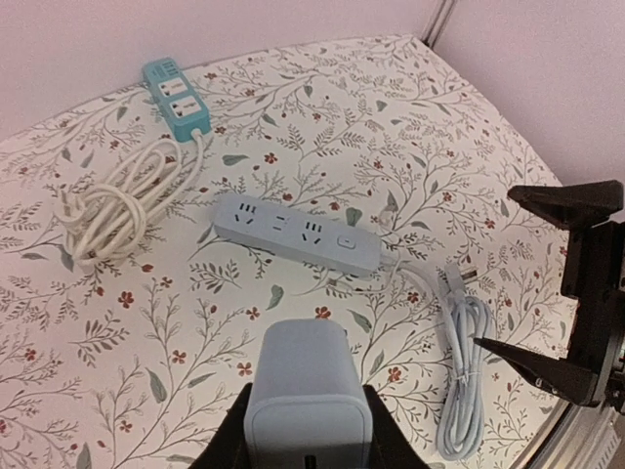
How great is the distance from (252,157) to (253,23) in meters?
0.254

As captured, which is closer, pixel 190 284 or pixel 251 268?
pixel 190 284

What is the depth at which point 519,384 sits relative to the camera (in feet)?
1.040

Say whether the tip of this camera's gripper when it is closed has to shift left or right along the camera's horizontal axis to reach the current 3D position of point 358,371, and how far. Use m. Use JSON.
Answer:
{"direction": "right", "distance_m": 0.048}

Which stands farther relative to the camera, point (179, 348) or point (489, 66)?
point (489, 66)

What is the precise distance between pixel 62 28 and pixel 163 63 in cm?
16.6

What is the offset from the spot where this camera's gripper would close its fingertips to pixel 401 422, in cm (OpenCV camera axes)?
(9.1, 13.7, 18.9)

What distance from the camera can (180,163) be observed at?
1.165ft

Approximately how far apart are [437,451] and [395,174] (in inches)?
13.43

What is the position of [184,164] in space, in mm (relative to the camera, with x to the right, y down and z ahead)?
(-152, -78, 380)

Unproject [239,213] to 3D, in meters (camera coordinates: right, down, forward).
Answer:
(-0.070, -0.016, 0.331)

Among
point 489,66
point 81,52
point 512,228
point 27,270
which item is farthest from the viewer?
point 489,66

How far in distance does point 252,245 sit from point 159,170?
14.1 cm

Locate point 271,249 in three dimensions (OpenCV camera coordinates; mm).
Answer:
(-38, 21, 336)

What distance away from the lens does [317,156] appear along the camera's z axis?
1.382 ft

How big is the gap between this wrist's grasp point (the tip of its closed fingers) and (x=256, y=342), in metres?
0.220

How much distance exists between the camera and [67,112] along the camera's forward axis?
1.279 feet

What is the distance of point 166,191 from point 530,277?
0.490m

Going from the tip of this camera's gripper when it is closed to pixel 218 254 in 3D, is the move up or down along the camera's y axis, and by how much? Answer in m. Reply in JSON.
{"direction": "up", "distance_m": 0.027}

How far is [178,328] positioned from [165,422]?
91 mm

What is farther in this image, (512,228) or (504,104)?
(504,104)

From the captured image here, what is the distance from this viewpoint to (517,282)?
0.386 m

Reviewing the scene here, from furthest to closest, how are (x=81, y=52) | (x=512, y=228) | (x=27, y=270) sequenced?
(x=512, y=228)
(x=81, y=52)
(x=27, y=270)

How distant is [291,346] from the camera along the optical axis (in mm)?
84

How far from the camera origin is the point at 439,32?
26.48 inches

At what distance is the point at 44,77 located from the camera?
1.077 feet

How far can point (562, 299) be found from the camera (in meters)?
0.388
